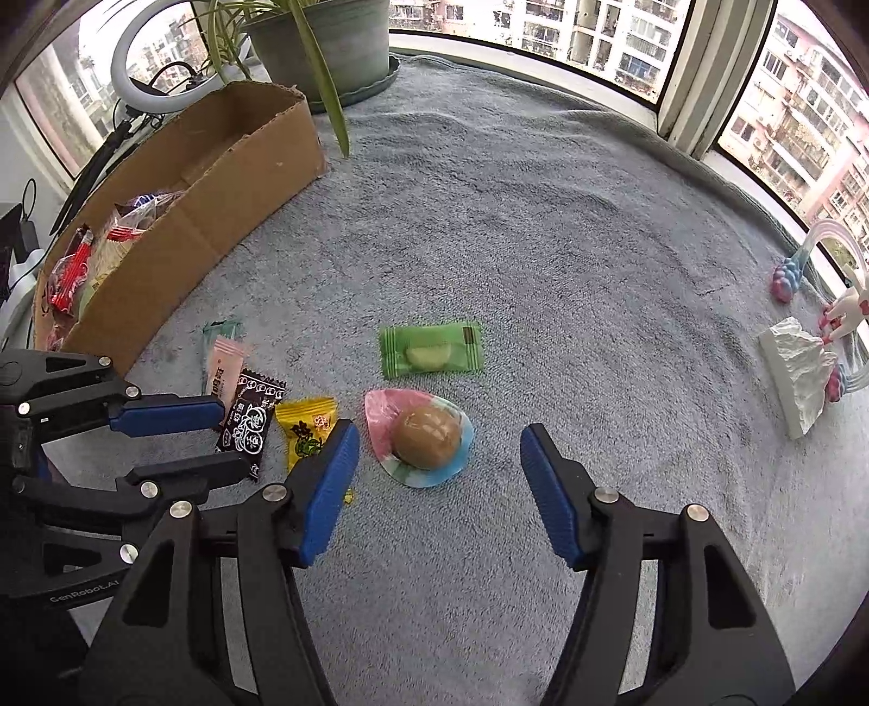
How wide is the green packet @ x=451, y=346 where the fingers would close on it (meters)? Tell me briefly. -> Measured across, the green packet @ x=451, y=346 comes to 0.022 meters.
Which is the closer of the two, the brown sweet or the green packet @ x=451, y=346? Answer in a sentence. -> The brown sweet and the green packet @ x=451, y=346 differ in depth, and the closer of them is the brown sweet.
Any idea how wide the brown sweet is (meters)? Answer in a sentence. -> The real width of the brown sweet is roughly 0.027 meters.
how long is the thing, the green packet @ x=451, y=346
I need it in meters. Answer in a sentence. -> The actual length of the green packet @ x=451, y=346 is close to 0.047 meters.
